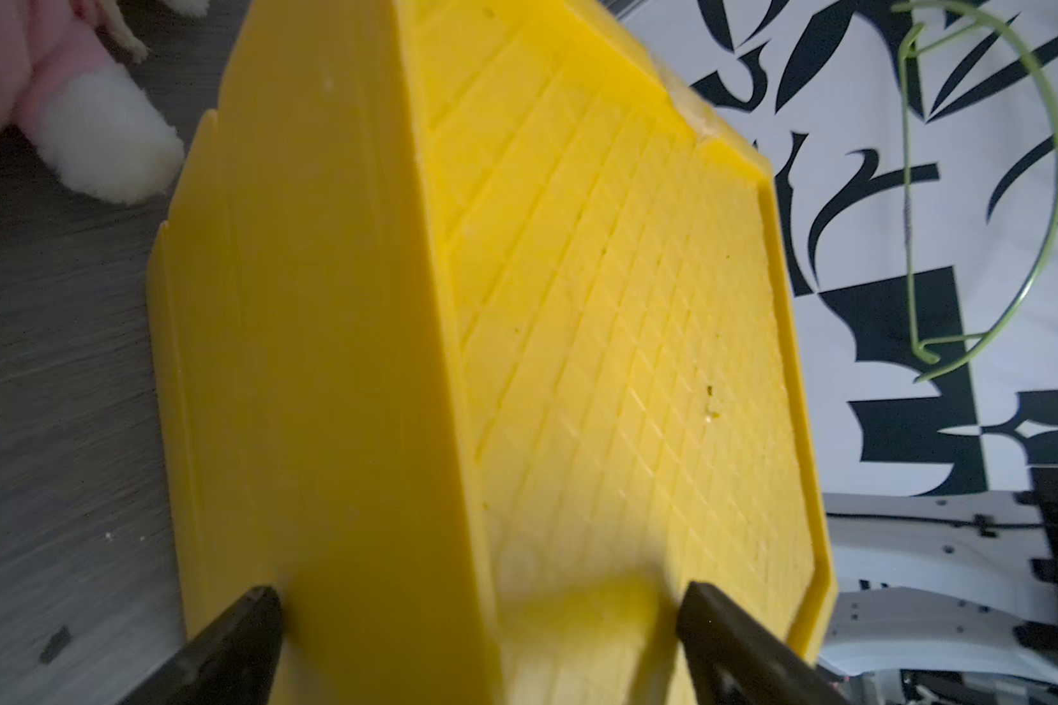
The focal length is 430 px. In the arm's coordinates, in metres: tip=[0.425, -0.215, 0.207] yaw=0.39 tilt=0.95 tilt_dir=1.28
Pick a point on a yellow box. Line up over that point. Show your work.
Yellow box: pixel (481, 381)
Going straight down, the gripper lands at: (473, 610)
Offset right in the picture ≈ -0.021 m
Offset up in the picture ≈ 0.042 m
Picture right, in the arm's axes = (cos(yaw), sin(yaw)) = (cos(0.39), sin(0.39)) = (0.925, 0.380)
Picture up, in the arm's axes = (-sin(yaw), cos(yaw)) = (-0.380, 0.925)
Move = offset right × picture right + offset up × picture up = -0.021 × (0.925, 0.380) + 0.042 × (-0.380, 0.925) = (-0.035, 0.031) m
New position = tip + move = (0.425, -0.215) + (-0.035, 0.031) = (0.390, -0.184) m
Distance to move = √((-0.035)² + 0.031²) = 0.047 m
Lined up to begin with (within 0.02 m)? 0.047 ≥ 0.02, so no
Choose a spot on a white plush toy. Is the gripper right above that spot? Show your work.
White plush toy: pixel (8, 65)
Going straight down, the gripper lands at: (473, 610)
Offset right in the picture ≈ -0.108 m
Offset up in the picture ≈ 0.156 m
Picture right, in the arm's axes = (cos(yaw), sin(yaw)) = (cos(0.39), sin(0.39)) = (0.925, 0.380)
Picture up, in the arm's axes = (-sin(yaw), cos(yaw)) = (-0.380, 0.925)
Move = offset right × picture right + offset up × picture up = -0.108 × (0.925, 0.380) + 0.156 × (-0.380, 0.925) = (-0.159, 0.103) m
New position = tip + move = (0.425, -0.215) + (-0.159, 0.103) = (0.266, -0.112) m
Distance to move = √((-0.159)² + 0.103²) = 0.189 m
Lined up (within 0.02 m)? 0.189 ≥ 0.02, so no
